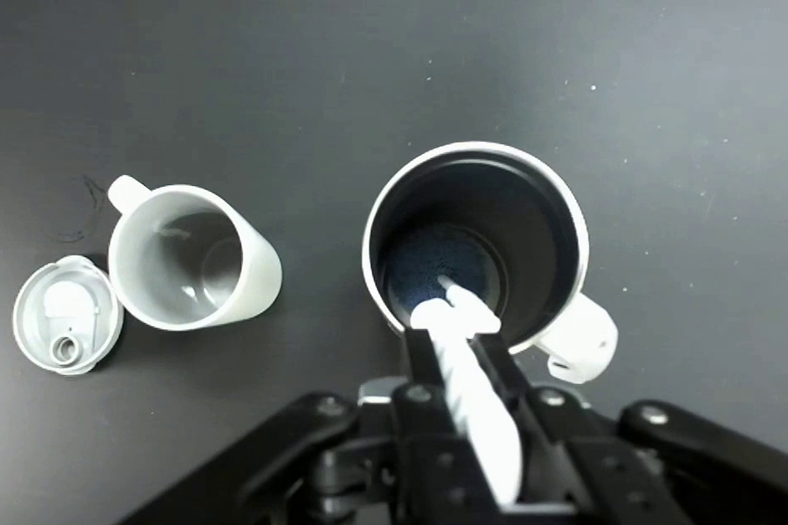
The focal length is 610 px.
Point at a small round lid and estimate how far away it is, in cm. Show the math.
Location: (69, 311)
Endpoints: (29, 278), (105, 354)
Apparent size = √((105 - 29)² + (354 - 278)²) = 107 px
True size ≈ 8.9 cm
Distance = focal length · true size / apparent size = 610 · 8.9 / 107 = 50.7 cm
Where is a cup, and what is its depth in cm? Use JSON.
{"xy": [195, 273], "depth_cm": 47.0}
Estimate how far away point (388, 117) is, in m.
0.47
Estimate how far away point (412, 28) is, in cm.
47.5
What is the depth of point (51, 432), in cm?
50.1
